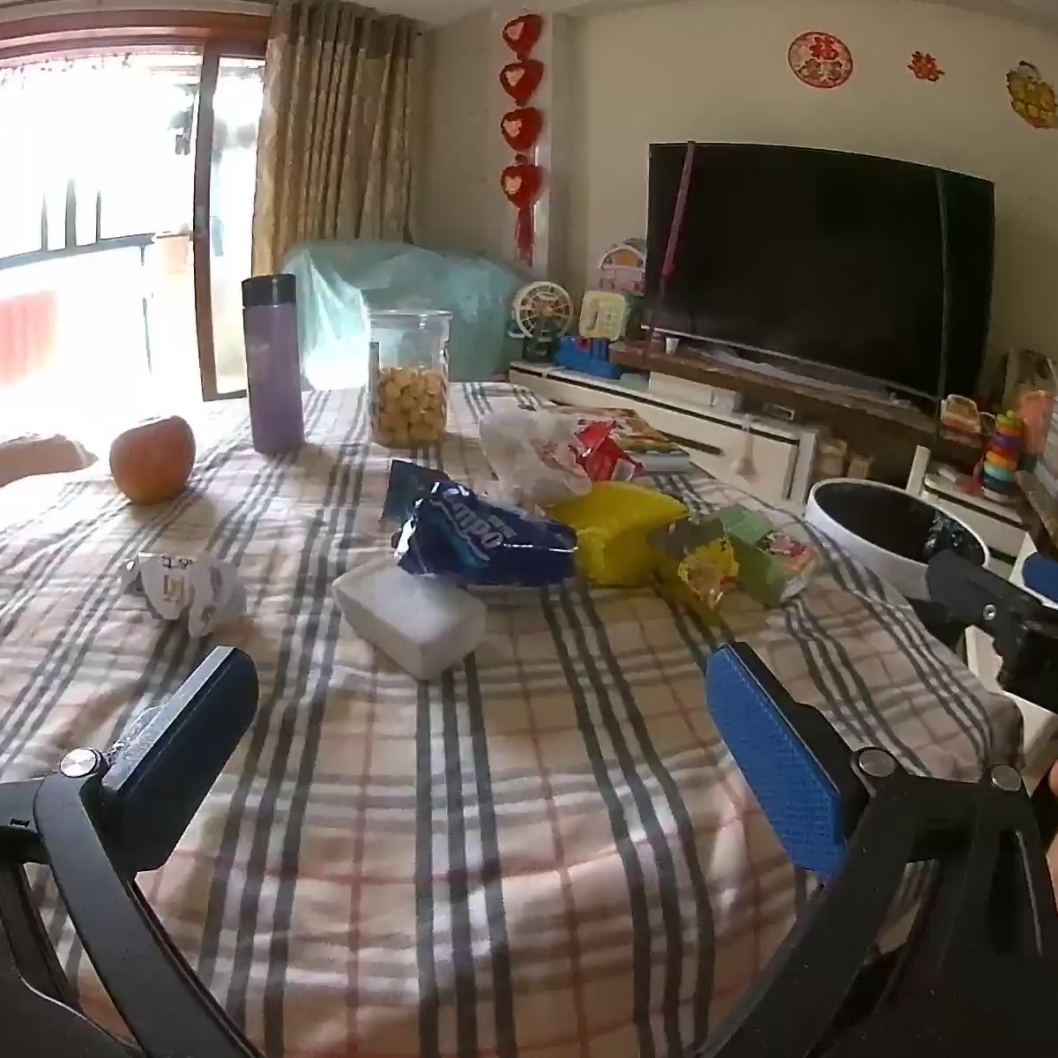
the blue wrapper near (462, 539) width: 4.6 cm
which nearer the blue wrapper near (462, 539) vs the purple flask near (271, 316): the blue wrapper
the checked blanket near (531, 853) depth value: 17.6 cm
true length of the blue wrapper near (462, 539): 10.1 cm
